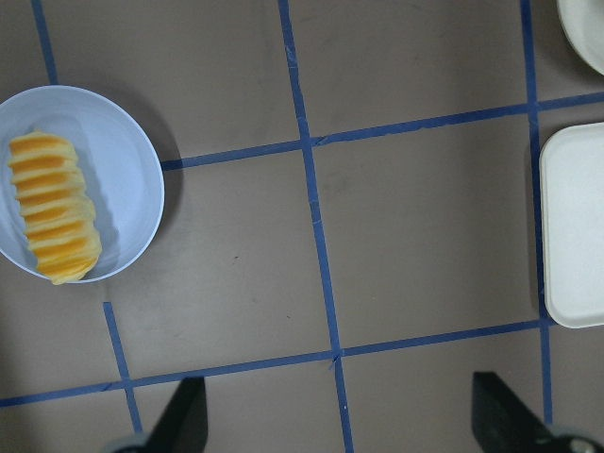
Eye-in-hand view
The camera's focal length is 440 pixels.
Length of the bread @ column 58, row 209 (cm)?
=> Approx. 15.1cm
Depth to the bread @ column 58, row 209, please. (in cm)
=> Approx. 42.8cm
